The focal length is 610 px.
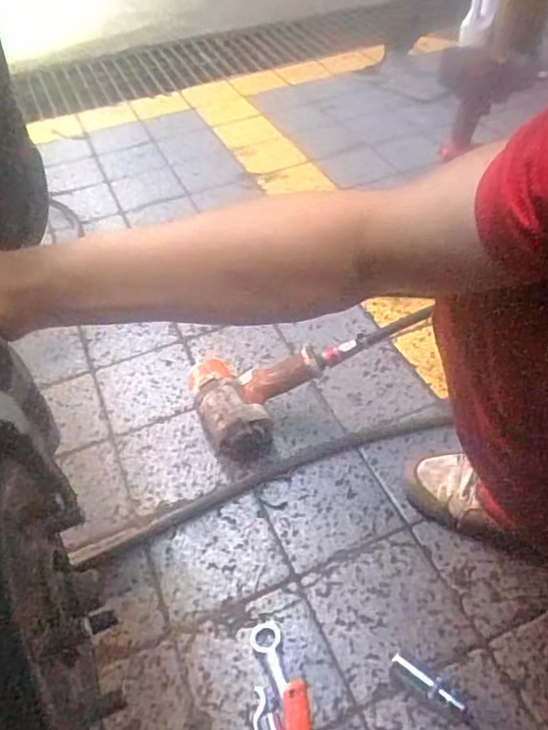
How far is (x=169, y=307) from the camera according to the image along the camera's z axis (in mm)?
415

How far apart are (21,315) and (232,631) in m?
0.483

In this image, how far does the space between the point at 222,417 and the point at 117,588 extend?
24.5 cm

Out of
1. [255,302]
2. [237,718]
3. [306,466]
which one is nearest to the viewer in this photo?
[255,302]

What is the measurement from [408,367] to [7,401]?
2.392ft

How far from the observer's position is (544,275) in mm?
399

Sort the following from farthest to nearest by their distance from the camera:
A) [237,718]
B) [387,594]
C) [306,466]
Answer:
[306,466], [387,594], [237,718]

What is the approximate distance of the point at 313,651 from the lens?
0.677 meters

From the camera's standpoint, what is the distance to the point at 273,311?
447 mm

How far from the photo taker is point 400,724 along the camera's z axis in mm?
624

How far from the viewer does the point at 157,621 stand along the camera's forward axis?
2.346 feet

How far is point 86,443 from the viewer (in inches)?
36.06

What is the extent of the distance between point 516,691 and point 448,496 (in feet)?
0.700

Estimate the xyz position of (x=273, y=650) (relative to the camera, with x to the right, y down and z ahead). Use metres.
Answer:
(-0.001, 0.310, 0.669)

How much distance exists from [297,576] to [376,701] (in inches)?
6.27

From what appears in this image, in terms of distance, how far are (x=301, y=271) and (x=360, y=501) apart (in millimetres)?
454

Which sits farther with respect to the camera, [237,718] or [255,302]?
[237,718]

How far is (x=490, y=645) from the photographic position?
66.6cm

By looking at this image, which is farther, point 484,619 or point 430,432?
point 430,432

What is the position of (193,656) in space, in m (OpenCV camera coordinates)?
(-0.089, 0.323, 0.686)

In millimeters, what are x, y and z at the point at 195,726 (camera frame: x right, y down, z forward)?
(-80, 374, 641)

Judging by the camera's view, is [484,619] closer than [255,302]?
No

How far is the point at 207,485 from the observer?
83.8 cm
